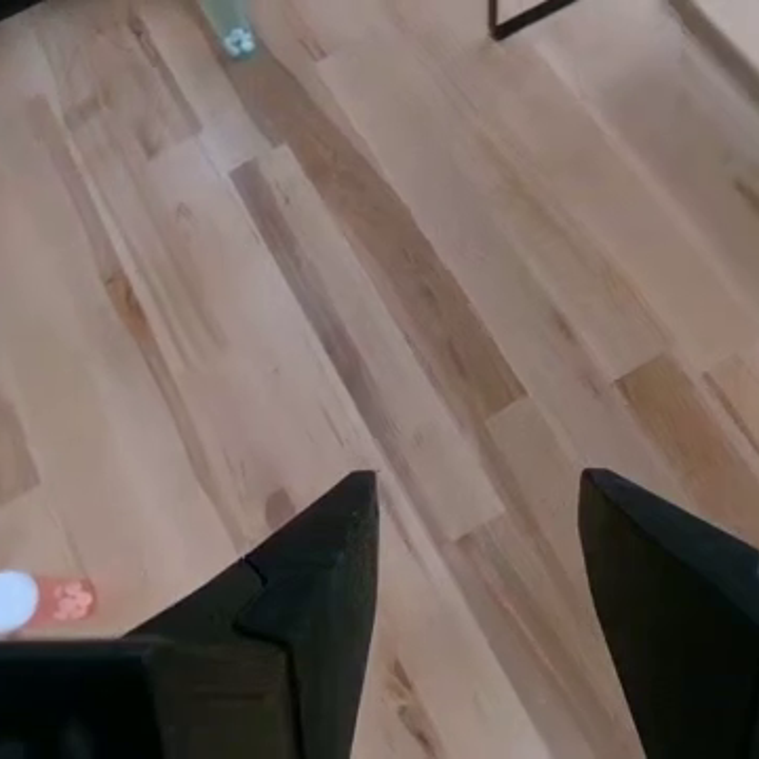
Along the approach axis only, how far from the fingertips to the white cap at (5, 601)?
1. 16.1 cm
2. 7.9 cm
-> 1
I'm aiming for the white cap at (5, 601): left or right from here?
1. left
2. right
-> 1
